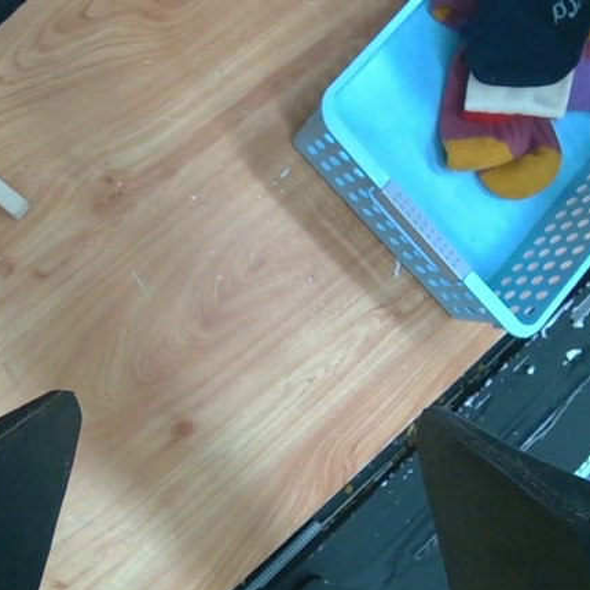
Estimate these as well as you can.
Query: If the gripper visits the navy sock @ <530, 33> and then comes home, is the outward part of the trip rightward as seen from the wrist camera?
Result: Yes
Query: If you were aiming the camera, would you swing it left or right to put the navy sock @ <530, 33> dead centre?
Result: Right
